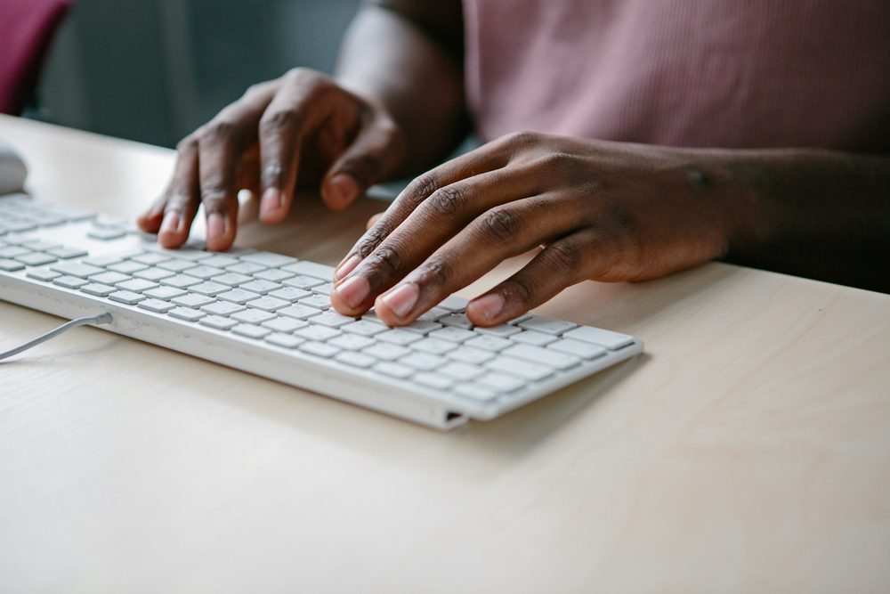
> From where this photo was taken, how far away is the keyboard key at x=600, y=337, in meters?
About 0.471 meters from the camera.
